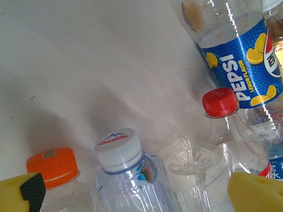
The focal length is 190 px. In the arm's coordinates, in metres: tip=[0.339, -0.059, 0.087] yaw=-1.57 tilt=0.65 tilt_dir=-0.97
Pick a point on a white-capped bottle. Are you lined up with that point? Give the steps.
White-capped bottle: at (123, 179)
Where the gripper would land, going straight down: (110, 162)
Gap right in the picture ≈ 0.007 m
Gap up in the picture ≈ -0.012 m
Picture right, in the arm's axes = (cos(yaw), sin(yaw)) = (cos(-1.57), sin(-1.57)) = (0.001, -1.000)
Picture up, in the arm's axes = (-sin(yaw), cos(yaw)) = (1.000, 0.001)
Move = gap right × picture right + gap up × picture up = 0.007 × (0.001, -1.000) + (-0.012) × (1.000, 0.001) = (-0.012, -0.007) m
Target = tip + move = (0.339, -0.059) + (-0.012, -0.007) = (0.327, -0.066) m
Distance to move = √((-0.012)² + (-0.007)²) = 0.014 m
Lined up (within 0.02 m)? 0.014 < 0.02, so yes
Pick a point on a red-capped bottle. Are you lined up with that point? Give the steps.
Red-capped bottle: at (222, 102)
Where the gripper would land, going straight down: (110, 162)
Gap right in the picture ≈ 0.111 m
Gap up in the picture ≈ 0.034 m
Picture right, in the arm's axes = (cos(yaw), sin(yaw)) = (cos(-1.57), sin(-1.57)) = (0.001, -1.000)
Picture up, in the arm's axes = (-sin(yaw), cos(yaw)) = (1.000, 0.001)
Move = gap right × picture right + gap up × picture up = 0.111 × (0.001, -1.000) + 0.034 × (1.000, 0.001) = (0.034, -0.111) m
Target = tip + move = (0.339, -0.059) + (0.034, -0.111) = (0.373, -0.170) m
Distance to move = √(0.034² + (-0.111)²) = 0.116 m
Lined up (within 0.02 m)? 0.116 ≥ 0.02, so no
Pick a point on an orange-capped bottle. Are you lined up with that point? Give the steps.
Orange-capped bottle: at (52, 167)
Where the gripper would land, going straight down: (110, 162)
Gap right in the picture ≈ -0.033 m
Gap up in the picture ≈ -0.001 m
Picture right, in the arm's axes = (cos(yaw), sin(yaw)) = (cos(-1.57), sin(-1.57)) = (0.001, -1.000)
Picture up, in the arm's axes = (-sin(yaw), cos(yaw)) = (1.000, 0.001)
Move = gap right × picture right + gap up × picture up = -0.033 × (0.001, -1.000) + (-0.001) × (1.000, 0.001) = (-0.001, 0.033) m
Target = tip + move = (0.339, -0.059) + (-0.001, 0.033) = (0.338, -0.026) m
Distance to move = √((-0.001)² + 0.033²) = 0.033 m
Lined up (within 0.02 m)? 0.033 ≥ 0.02, so no
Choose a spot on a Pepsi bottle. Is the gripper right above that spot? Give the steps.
Pepsi bottle: at (236, 61)
Where the gripper would land, going straight down: (110, 162)
Gap right in the picture ≈ 0.114 m
Gap up in the picture ≈ 0.071 m
Picture right, in the arm's axes = (cos(yaw), sin(yaw)) = (cos(-1.57), sin(-1.57)) = (0.001, -1.000)
Picture up, in the arm's axes = (-sin(yaw), cos(yaw)) = (1.000, 0.001)
Move = gap right × picture right + gap up × picture up = 0.114 × (0.001, -1.000) + 0.071 × (1.000, 0.001) = (0.071, -0.114) m
Target = tip + move = (0.339, -0.059) + (0.071, -0.114) = (0.410, -0.173) m
Distance to move = √(0.071² + (-0.114)²) = 0.134 m
Lined up (within 0.02 m)? 0.134 ≥ 0.02, so no
